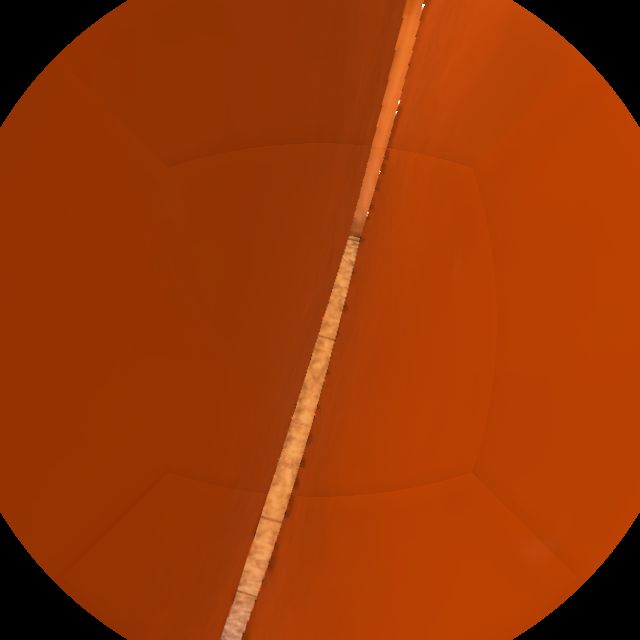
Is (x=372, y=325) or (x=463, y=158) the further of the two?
(x=372, y=325)

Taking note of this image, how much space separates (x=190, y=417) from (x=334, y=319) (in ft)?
4.202

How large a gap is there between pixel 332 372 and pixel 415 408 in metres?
0.666

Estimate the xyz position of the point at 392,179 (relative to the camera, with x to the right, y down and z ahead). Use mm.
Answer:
(191, -370, 491)

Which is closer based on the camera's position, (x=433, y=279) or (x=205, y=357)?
(x=205, y=357)

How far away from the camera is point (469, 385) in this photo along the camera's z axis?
2.79 inches

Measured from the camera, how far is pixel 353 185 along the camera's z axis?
0.585 m

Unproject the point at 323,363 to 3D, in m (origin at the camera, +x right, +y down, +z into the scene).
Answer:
(0.019, 0.231, 1.178)

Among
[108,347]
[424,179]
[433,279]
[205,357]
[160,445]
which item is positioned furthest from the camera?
[424,179]

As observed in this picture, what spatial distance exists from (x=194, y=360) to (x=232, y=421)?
7.7cm

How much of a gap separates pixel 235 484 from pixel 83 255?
0.736 feet

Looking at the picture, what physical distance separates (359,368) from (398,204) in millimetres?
277

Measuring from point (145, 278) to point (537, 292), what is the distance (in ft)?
0.343

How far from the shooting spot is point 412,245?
20.3cm

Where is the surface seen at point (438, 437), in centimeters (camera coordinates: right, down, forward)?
(5.1, 5.0, 7.8)

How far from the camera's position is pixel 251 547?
60.3 cm

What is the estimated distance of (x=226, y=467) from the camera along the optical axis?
0.422 ft

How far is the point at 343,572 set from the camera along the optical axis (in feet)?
0.268

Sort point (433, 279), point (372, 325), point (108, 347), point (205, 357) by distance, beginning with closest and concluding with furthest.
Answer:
point (108, 347), point (205, 357), point (433, 279), point (372, 325)

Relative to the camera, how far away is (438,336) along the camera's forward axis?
0.110 m

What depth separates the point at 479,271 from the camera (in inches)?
3.23

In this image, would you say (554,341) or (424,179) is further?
(424,179)

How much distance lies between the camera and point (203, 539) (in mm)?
91
